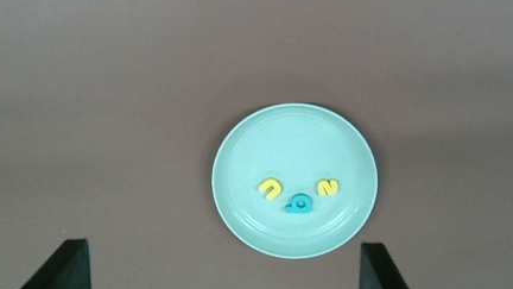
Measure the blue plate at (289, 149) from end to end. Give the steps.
True size ≈ 19.8 cm
Edge pixels: (213, 181), (377, 181)
Size in the image = 377 − 213 = 164 px
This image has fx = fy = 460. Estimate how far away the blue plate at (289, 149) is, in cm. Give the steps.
Depth = focal length × true size ÷ size in the image = 460 × 19.8 ÷ 164 = 55.5 cm
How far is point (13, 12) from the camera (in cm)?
55.5
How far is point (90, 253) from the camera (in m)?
0.612
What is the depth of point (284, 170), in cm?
57.1
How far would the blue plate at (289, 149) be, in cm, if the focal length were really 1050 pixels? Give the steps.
Depth = focal length × true size ÷ size in the image = 1050 × 19.8 ÷ 164 = 126.8 cm
